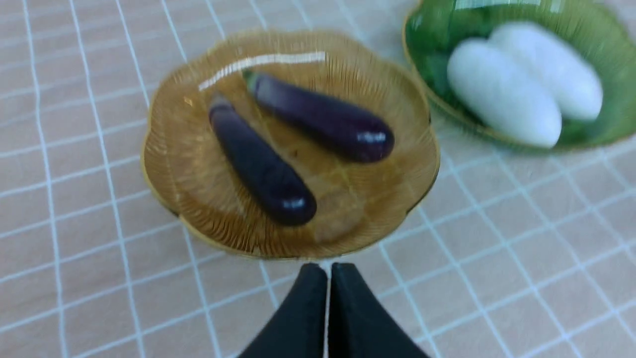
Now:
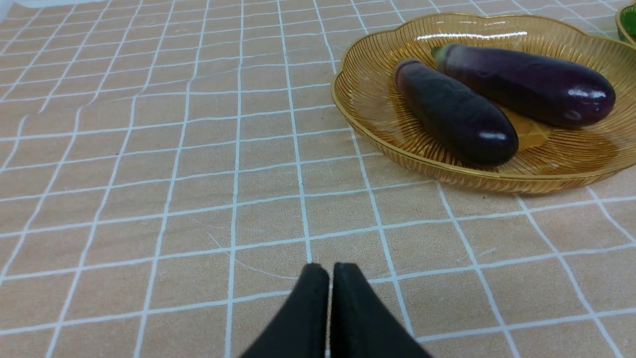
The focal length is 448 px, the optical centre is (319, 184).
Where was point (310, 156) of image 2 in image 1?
[133, 229]
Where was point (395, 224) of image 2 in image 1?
[219, 302]
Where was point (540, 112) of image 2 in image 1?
[339, 152]
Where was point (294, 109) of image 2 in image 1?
[109, 164]
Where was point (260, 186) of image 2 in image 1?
[84, 278]
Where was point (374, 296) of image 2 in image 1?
on the gripper
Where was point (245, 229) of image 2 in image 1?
[75, 336]
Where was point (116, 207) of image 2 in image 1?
out of view
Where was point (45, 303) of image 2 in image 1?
out of view
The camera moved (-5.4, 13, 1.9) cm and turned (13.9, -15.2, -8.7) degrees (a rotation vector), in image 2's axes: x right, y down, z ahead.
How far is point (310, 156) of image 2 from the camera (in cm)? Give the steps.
In image 1: (133, 229)
Lens distortion: small
Without the rotation = (133, 229) rotated by (-13.9, 15.2, 8.7) degrees = (243, 317)
Parallax in y = 317 - 156 = 161 px
Pixels from centre = 317 - 184 = 133 px
Depth = (focal length * move down - pixels from centre * move ahead) / parallax = (448 * 13 - 133 * 1.9) / 161 = (5824 - 252.7) / 161 = 5571.3 / 161 = 34.6 cm
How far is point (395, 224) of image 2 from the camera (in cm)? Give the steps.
In image 1: (219, 302)
Lens distortion: small
Without the rotation = (219, 302) rotated by (-13.9, 15.2, 8.7) degrees = (310, 414)
Parallax in y = 414 - 224 = 190 px
Pixels from centre = 414 - 184 = 230 px
Depth = (focal length * move down - pixels from centre * move ahead) / parallax = (448 * 13 - 230 * 1.9) / 190 = (5824 - 437) / 190 = 5387 / 190 = 28.4 cm
